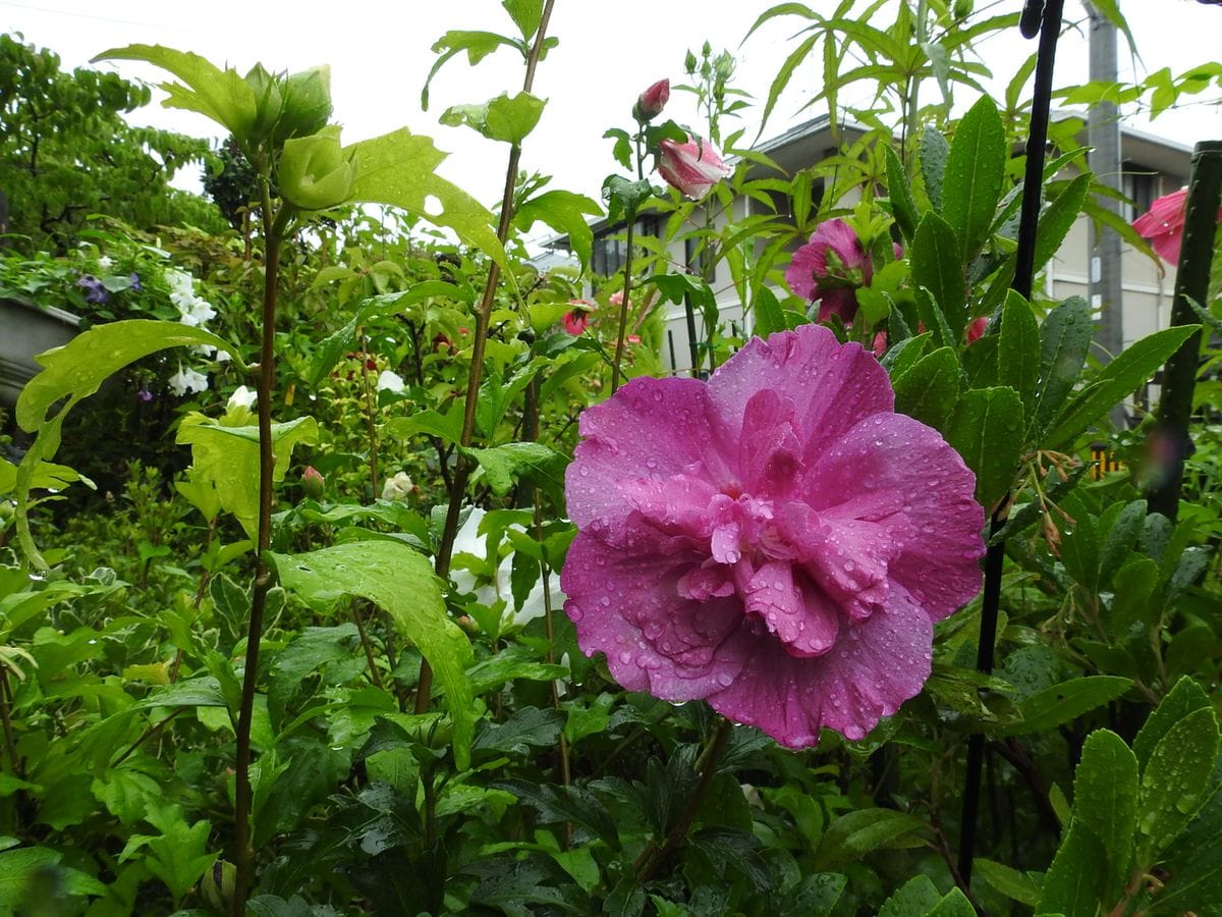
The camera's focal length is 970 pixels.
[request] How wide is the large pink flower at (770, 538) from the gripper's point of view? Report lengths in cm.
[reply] 9.7 cm
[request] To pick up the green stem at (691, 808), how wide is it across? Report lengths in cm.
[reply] 0.3 cm
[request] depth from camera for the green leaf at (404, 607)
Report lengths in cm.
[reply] 22.8 cm
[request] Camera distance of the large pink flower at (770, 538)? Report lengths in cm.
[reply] 22.8 cm
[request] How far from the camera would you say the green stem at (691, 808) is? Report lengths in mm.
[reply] 259 mm
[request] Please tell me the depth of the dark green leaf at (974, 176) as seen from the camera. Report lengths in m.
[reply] 0.269 m
